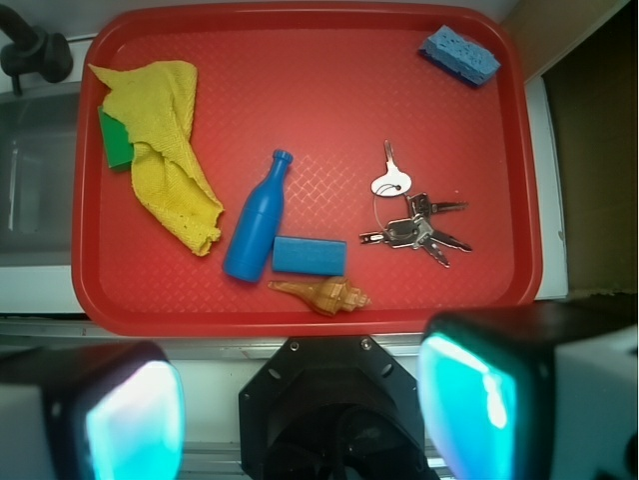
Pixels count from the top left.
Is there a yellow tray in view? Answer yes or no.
No
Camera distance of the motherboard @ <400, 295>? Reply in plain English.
I can't spot any motherboard.
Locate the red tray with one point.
<299, 315>
